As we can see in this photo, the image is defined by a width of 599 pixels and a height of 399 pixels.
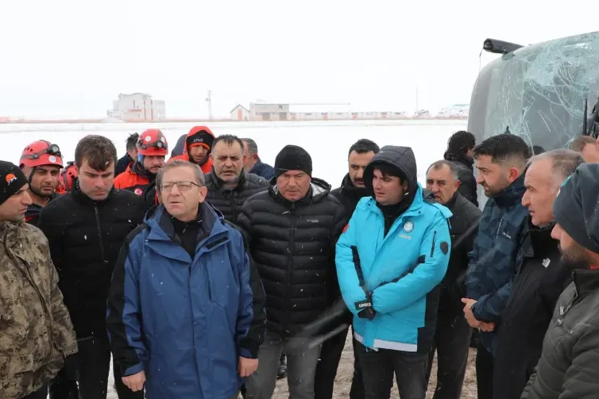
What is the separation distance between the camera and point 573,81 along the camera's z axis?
4786 millimetres

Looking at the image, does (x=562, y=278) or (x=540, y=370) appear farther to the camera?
(x=562, y=278)

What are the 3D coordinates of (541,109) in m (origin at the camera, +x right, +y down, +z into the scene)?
(2.18, -0.81, 5.02)

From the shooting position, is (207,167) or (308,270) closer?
(308,270)

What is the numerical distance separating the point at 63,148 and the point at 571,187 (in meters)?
15.1

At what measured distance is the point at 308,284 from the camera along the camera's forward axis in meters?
3.51

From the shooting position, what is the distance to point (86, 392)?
131 inches

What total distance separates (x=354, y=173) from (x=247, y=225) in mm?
1084

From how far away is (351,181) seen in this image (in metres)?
4.35

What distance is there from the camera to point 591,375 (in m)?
1.39

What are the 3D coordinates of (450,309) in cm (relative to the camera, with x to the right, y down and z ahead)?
(106, 77, 388)

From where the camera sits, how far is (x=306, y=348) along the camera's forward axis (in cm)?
354

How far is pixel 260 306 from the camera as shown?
3111 millimetres

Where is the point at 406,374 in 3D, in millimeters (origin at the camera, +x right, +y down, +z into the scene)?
(620, 1014, 3208)

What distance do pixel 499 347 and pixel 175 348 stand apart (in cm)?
160

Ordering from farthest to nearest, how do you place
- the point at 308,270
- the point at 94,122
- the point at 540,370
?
1. the point at 94,122
2. the point at 308,270
3. the point at 540,370

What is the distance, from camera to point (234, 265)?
9.97 feet

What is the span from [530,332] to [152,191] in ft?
8.46

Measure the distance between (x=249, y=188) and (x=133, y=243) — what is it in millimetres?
1411

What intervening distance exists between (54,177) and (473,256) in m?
2.74

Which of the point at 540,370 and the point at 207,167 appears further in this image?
the point at 207,167

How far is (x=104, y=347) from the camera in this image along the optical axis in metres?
3.37

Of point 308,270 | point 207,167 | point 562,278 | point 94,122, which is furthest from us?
point 94,122
